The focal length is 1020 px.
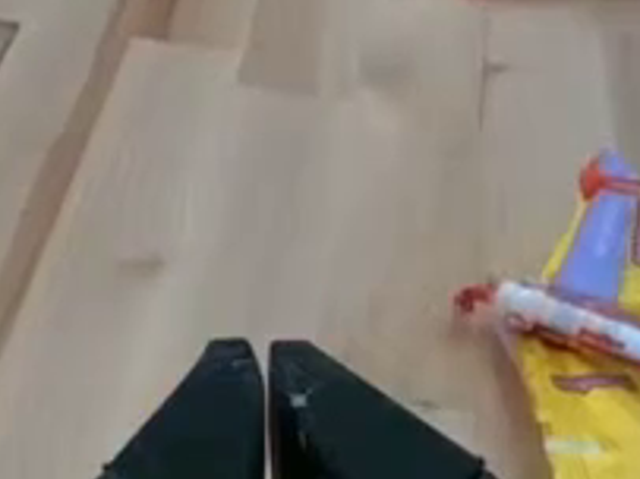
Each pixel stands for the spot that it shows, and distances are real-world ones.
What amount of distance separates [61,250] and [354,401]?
0.761 ft

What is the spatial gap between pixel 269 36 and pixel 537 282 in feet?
0.495

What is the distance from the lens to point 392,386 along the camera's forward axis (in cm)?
28.8

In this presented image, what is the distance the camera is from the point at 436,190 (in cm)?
34.1

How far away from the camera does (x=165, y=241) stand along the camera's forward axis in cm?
31.5

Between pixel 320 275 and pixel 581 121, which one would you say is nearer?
pixel 320 275

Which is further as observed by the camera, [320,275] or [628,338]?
[320,275]

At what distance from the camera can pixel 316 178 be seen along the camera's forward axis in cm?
34.0

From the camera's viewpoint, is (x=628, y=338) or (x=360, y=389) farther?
(x=628, y=338)

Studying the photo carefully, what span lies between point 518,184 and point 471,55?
2.69 inches

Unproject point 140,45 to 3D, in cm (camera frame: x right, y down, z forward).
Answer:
(-6.8, -7.3, 37.9)

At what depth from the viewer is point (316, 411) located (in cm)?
8.8

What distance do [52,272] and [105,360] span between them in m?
0.037

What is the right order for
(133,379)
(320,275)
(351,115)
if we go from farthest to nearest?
1. (351,115)
2. (320,275)
3. (133,379)

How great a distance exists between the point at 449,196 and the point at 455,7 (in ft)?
0.349

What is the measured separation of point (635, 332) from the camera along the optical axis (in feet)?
0.934

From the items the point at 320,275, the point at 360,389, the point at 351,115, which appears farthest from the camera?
the point at 351,115

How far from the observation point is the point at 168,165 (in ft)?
1.104

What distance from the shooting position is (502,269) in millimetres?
321

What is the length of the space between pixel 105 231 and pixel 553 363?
136 millimetres

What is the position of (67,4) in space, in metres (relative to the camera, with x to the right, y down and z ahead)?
(-0.100, -0.093, 0.392)

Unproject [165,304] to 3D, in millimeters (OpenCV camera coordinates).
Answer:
(-46, 19, 298)

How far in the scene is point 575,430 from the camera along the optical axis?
0.882 feet
